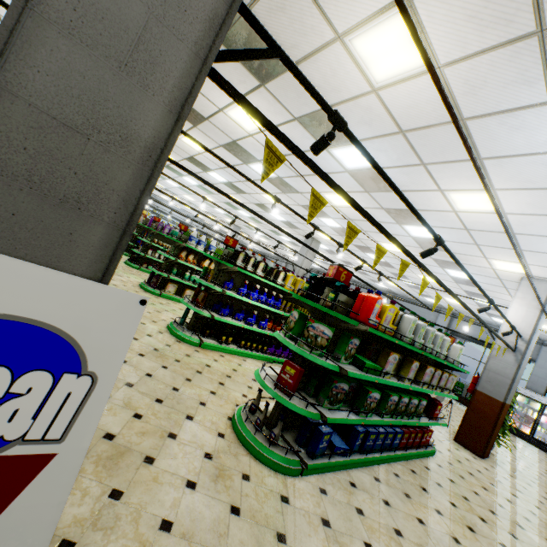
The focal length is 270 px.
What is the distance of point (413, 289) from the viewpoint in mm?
16250

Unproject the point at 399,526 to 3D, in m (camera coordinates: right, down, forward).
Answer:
(1.44, 2.88, 3.12)

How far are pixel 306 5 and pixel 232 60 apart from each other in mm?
2417

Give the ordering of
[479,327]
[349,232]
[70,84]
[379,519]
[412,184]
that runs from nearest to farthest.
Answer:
[70,84] → [349,232] → [379,519] → [412,184] → [479,327]

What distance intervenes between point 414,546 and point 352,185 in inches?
257

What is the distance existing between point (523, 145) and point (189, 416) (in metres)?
5.64

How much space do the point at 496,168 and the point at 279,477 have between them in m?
5.34

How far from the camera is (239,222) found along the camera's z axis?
66.8ft

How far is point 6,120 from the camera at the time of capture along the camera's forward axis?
41.3 inches

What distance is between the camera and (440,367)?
20.1 feet

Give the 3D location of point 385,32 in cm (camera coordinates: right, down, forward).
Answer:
(126, -270, 305)

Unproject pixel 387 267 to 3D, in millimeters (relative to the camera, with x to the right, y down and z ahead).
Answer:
(5779, -281, 13852)

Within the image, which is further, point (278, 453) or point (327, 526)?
point (278, 453)

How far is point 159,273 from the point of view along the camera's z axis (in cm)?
889

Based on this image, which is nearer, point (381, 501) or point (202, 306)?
point (381, 501)

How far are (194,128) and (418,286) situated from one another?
13.4 metres

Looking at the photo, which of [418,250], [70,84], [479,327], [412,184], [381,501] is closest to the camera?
[70,84]

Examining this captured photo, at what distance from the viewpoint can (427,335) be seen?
4.44 m

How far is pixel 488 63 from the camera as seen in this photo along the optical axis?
291 cm

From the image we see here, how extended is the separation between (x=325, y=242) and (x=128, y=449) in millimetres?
12966

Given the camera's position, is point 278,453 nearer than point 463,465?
Yes

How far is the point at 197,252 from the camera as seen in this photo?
9805 millimetres

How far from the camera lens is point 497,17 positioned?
2514mm
